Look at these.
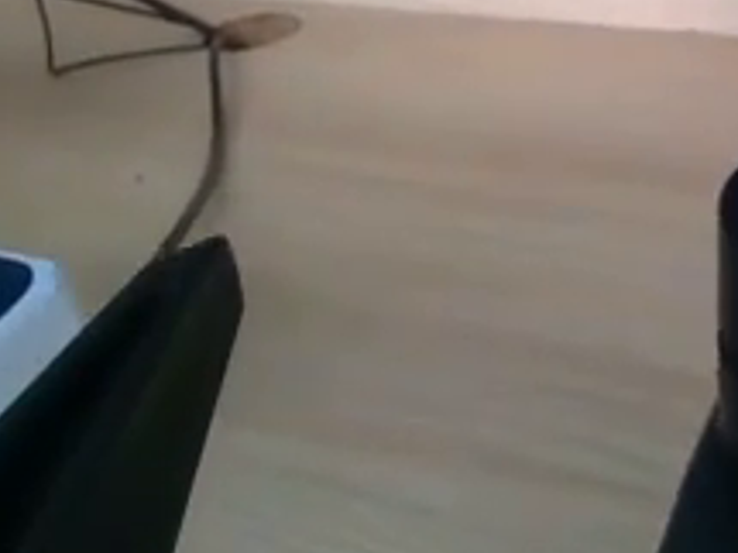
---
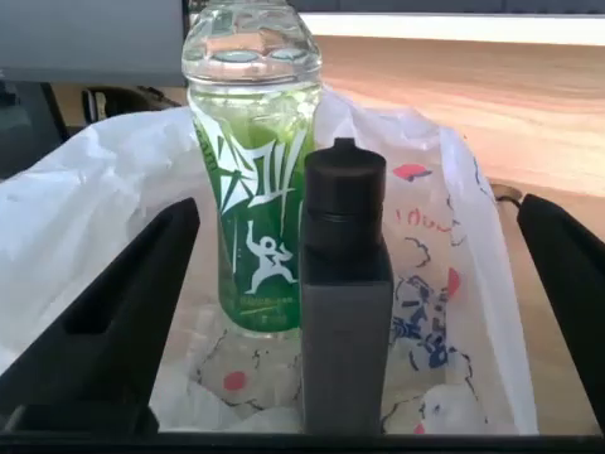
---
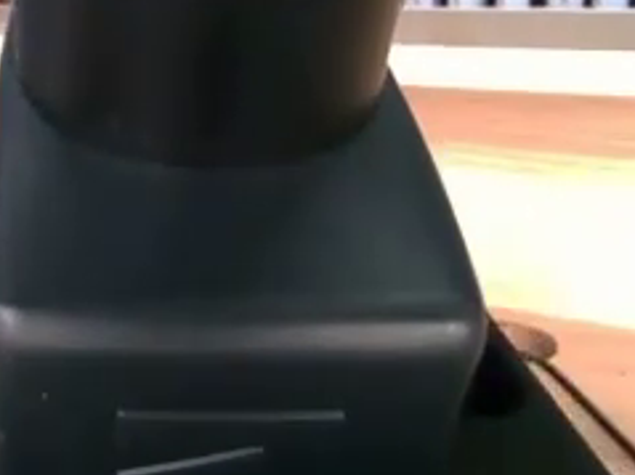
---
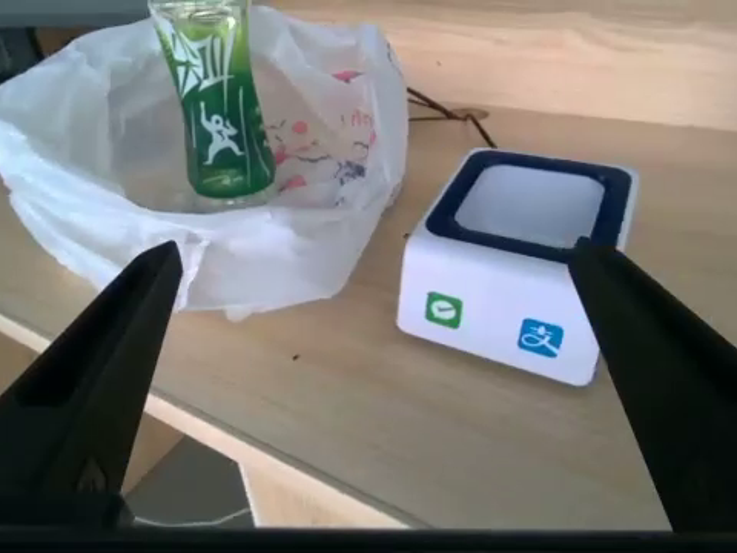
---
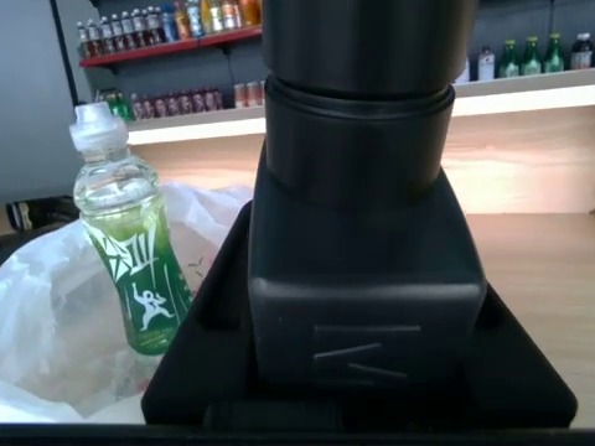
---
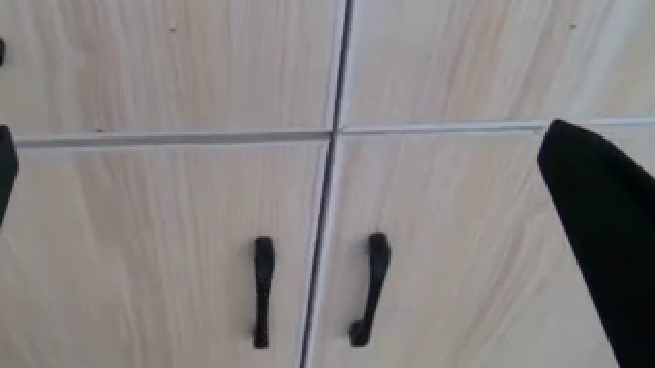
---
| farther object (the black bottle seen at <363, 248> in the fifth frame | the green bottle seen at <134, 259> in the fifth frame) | green bottle |
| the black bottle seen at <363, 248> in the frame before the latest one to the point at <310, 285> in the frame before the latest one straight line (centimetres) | 1.1 |
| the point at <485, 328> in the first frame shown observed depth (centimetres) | 35.8 |
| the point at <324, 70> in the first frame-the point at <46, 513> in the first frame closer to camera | point at <46, 513> in the first frame |
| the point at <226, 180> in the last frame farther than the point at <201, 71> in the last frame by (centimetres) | 6.7 |
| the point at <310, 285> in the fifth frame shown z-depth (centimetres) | 6.2 |
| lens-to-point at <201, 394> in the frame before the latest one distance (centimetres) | 6.7 |
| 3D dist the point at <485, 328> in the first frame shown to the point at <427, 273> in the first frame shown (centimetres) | 4.1 |
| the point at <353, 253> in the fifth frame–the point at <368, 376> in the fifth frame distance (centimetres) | 2.3 |
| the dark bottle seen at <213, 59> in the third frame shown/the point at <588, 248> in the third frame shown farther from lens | point at <588, 248> in the third frame shown |
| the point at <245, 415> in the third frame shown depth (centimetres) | 6.6 |
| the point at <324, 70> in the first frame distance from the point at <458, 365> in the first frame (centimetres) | 25.5 |
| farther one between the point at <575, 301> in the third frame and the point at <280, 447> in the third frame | point at <575, 301> in the third frame |
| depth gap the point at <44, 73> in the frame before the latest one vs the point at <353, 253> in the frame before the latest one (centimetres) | 56.6 |
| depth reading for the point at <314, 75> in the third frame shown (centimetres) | 7.0 |
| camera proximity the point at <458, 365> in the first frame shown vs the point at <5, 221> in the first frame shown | point at <458, 365> in the first frame shown |
